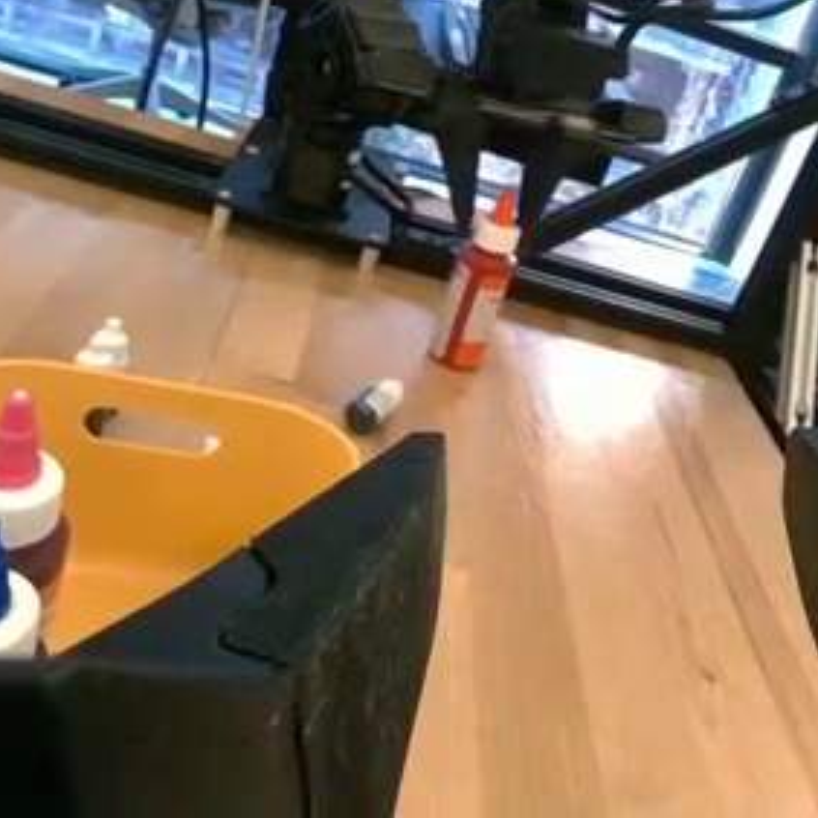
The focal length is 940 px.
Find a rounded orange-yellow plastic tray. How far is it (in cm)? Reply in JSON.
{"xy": [163, 509], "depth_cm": 35.8}
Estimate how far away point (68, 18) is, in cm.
287.6
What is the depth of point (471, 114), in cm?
52.7
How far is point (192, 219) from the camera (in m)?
0.646
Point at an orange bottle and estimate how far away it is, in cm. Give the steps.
Position in the image: (485, 265)
Endpoints: (450, 363), (512, 191)
Apparent size = sqrt((512 - 450)^2 + (363 - 191)^2) = 183 px
Real size ≈ 11.2 cm
Depth = focal length * real size / apparent size = 940 * 11.2 / 183 = 57.5 cm
